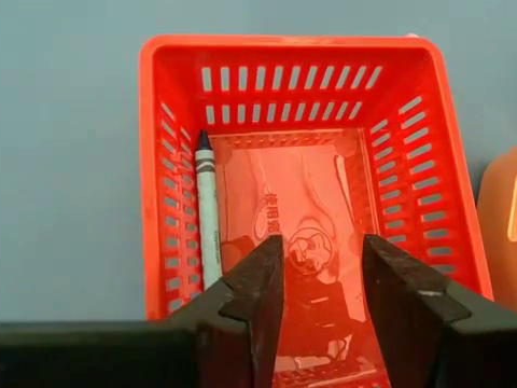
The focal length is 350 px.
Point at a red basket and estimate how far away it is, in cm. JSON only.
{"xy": [323, 111], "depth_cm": 16.9}
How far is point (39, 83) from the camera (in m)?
0.166
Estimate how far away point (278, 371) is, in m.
0.156
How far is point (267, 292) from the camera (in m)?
0.075
